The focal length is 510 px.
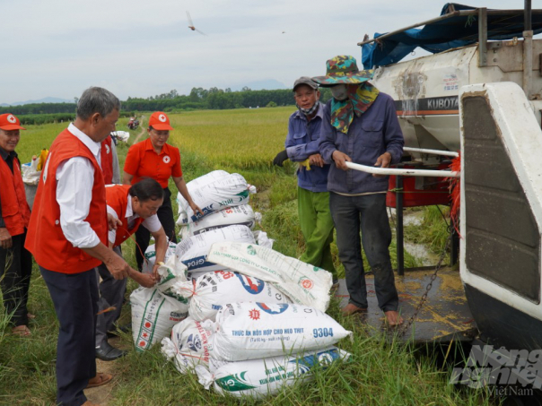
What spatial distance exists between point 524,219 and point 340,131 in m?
1.53

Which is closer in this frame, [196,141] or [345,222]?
[345,222]

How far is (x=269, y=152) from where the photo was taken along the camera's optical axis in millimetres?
11836

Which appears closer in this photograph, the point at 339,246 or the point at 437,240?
the point at 339,246

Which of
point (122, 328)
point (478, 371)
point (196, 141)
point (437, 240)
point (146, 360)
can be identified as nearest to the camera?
point (478, 371)

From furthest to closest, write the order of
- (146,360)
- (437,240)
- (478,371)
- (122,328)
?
(437,240) > (122,328) > (146,360) > (478,371)

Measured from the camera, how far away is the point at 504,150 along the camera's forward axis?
7.21 feet

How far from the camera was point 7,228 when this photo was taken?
3.80 metres

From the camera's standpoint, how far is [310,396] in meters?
2.56

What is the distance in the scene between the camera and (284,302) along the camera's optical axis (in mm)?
3313

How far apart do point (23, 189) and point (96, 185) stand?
1.78m

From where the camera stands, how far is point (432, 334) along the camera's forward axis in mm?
3001

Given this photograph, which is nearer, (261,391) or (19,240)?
(261,391)

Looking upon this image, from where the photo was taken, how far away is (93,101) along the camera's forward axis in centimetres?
255

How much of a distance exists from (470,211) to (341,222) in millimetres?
1099

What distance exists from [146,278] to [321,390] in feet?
4.10

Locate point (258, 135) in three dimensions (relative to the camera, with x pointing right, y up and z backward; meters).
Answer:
(-0.42, 2.32, -17.59)

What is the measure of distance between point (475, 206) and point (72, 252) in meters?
2.02

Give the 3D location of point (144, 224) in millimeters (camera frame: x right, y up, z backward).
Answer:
(-881, -150, -3563)

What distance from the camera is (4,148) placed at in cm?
388

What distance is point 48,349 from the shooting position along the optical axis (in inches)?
133

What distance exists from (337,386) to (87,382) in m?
1.37

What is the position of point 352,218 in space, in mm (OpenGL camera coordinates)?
(550, -103, -3457)
